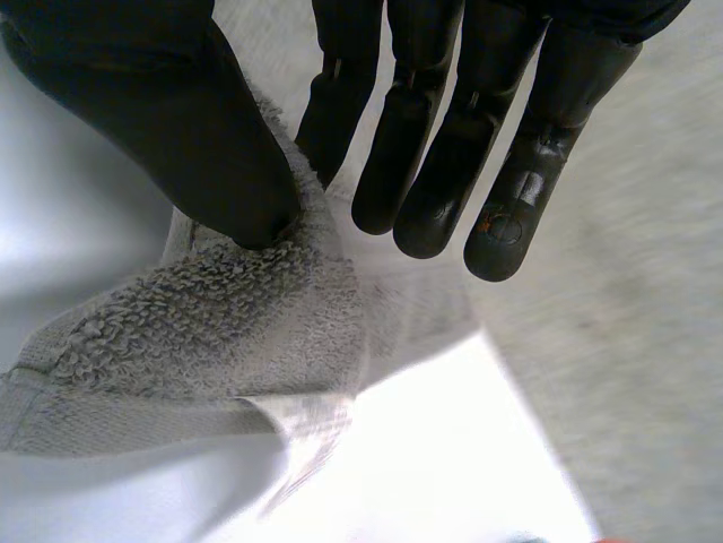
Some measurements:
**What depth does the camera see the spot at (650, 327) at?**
It's about 18.0 in away.

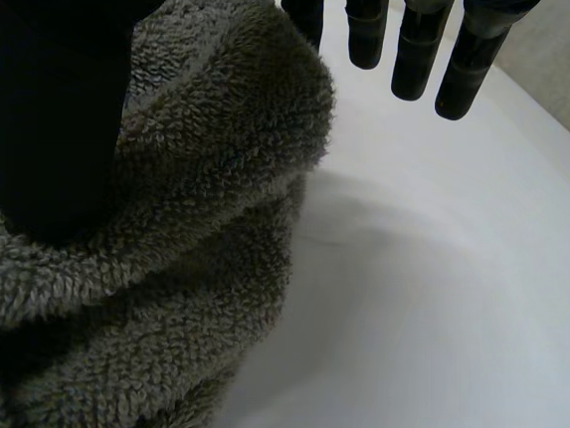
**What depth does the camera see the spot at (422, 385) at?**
It's about 6.1 in away.

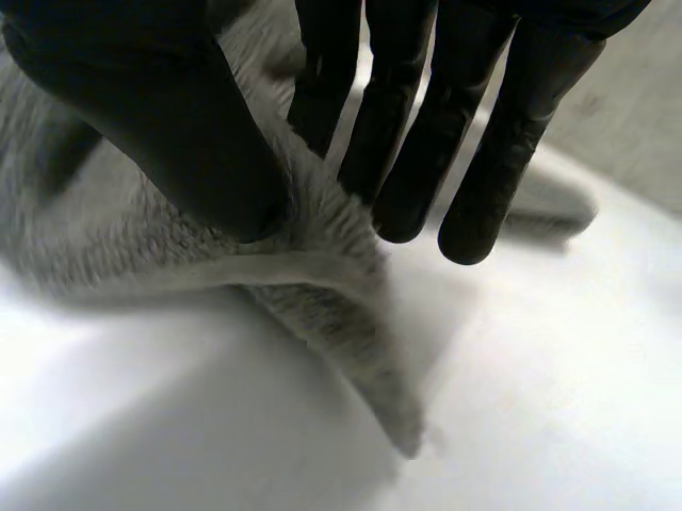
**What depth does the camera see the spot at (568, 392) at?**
It's about 7.0 in away.

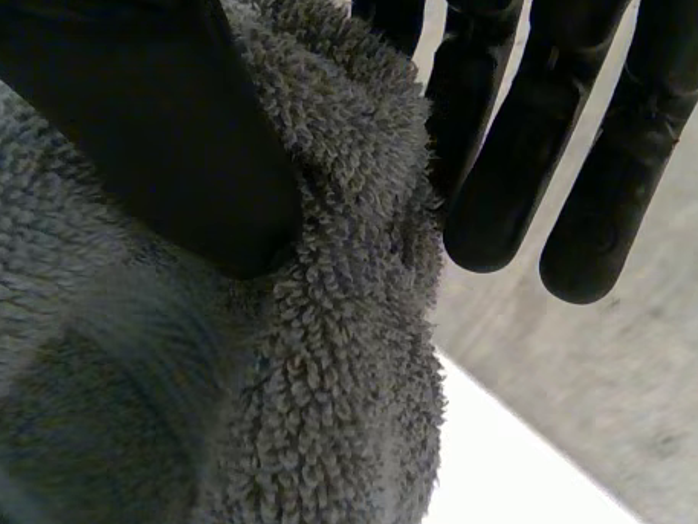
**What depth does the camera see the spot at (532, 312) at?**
It's about 23.8 in away.

